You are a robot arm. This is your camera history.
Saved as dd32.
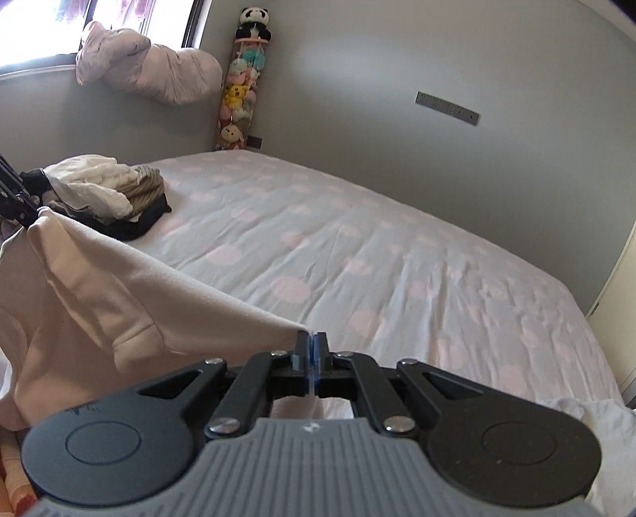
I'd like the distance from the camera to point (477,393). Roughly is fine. around 7 cm
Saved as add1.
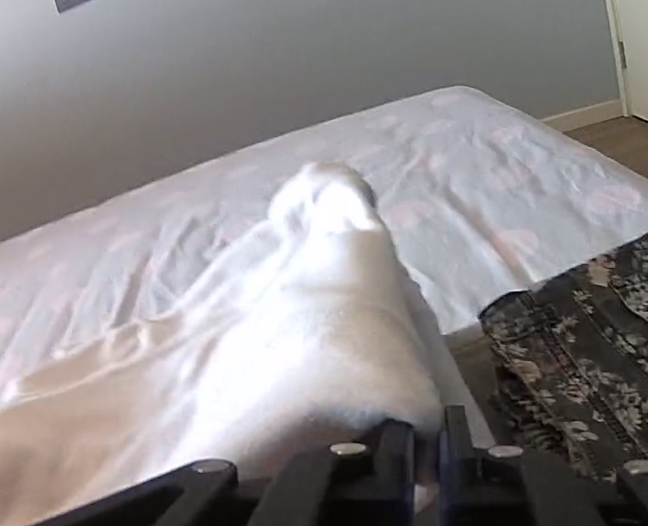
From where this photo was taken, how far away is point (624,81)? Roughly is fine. around 212 cm
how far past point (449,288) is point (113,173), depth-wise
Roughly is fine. around 159 cm
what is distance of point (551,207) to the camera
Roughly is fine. around 71 cm
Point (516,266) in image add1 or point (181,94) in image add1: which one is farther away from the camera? point (181,94) in image add1
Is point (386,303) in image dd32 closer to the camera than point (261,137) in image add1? yes
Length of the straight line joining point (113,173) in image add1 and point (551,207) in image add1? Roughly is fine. around 186 cm
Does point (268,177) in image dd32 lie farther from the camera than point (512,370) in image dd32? yes
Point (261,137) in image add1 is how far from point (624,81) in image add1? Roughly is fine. around 137 cm
